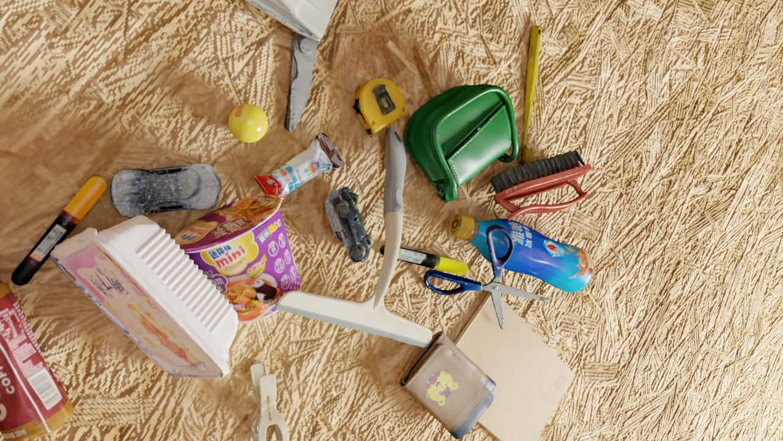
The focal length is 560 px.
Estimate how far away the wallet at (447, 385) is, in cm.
71.6
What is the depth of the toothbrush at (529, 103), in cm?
76.1
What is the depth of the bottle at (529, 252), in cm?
74.2
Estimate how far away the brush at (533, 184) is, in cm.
74.0
